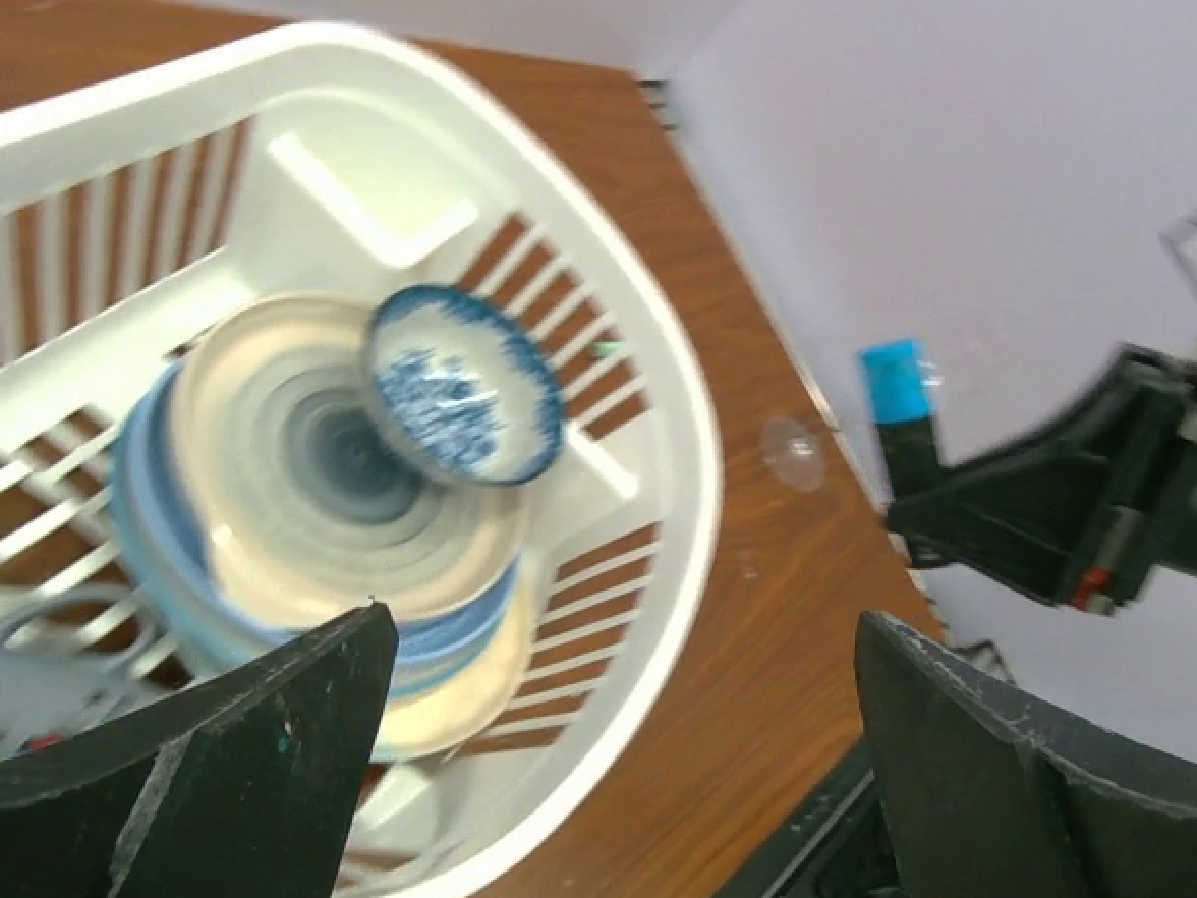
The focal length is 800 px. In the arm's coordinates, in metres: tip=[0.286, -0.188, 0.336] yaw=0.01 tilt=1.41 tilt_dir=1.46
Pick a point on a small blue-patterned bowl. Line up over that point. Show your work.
Small blue-patterned bowl: pixel (463, 396)
Going straight down, the gripper lands at: (237, 823)
Error right in the picture ≈ 0.051 m
Error up in the picture ≈ 0.229 m
Picture right, in the arm's axes = (cos(yaw), sin(yaw)) = (cos(0.01), sin(0.01)) = (1.000, 0.010)
Picture up, in the arm's axes = (-sin(yaw), cos(yaw)) = (-0.010, 1.000)
Move = error right × picture right + error up × picture up = 0.051 × (1.000, 0.010) + 0.229 × (-0.010, 1.000) = (0.049, 0.230) m
Goal = tip + move = (0.286, -0.188) + (0.049, 0.230) = (0.335, 0.042) m
Length of the move = √(0.049² + 0.230²) = 0.235 m
Already lined up (within 0.02 m)? 0.235 ≥ 0.02, so no
